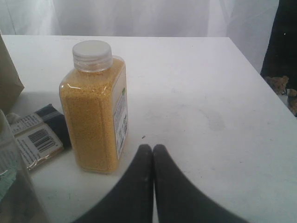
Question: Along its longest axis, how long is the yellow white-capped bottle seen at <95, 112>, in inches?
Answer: 6.5 inches

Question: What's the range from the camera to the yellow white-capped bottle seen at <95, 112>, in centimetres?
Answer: 24.1 centimetres

